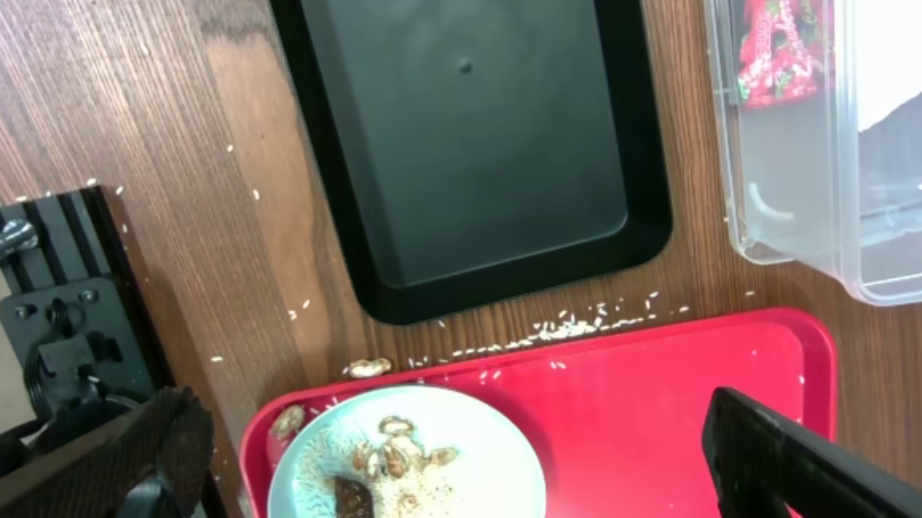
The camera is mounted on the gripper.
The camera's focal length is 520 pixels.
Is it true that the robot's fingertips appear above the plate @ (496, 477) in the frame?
Yes.
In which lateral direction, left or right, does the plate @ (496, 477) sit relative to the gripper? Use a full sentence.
To bring the tool in line with the plate @ (496, 477), nudge it right.
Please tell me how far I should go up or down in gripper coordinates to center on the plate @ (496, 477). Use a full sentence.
The TCP, moving up or down in the tool frame to center on the plate @ (496, 477), needs to go 0.238 m down.
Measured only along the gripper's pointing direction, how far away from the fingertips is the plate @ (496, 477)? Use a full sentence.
To be level with the plate @ (496, 477), the gripper must still advance 0.176 m.
